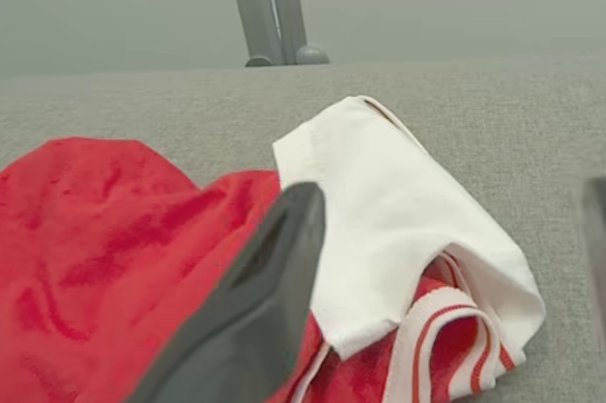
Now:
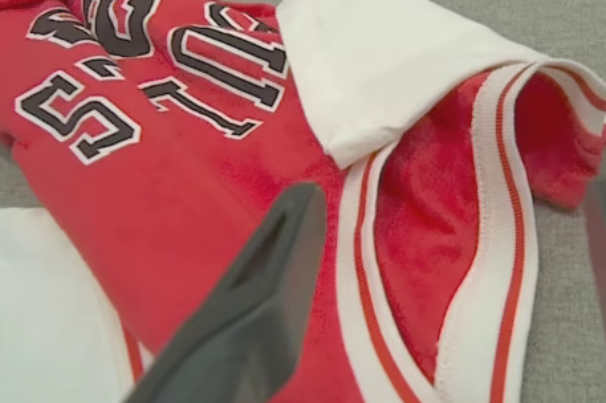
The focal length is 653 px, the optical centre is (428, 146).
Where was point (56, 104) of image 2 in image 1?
moved
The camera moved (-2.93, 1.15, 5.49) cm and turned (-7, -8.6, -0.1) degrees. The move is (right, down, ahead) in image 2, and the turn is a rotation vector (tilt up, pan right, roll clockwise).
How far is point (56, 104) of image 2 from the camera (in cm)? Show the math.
In image 1: it moved, so can't triangulate
Depth ≈ 25.2 cm
